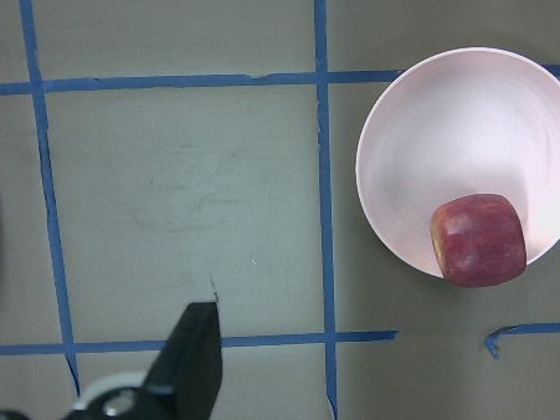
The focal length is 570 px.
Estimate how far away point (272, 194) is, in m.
0.502
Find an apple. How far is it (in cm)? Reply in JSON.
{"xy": [474, 229], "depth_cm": 44.7}
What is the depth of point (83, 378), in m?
0.517
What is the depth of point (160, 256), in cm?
50.6
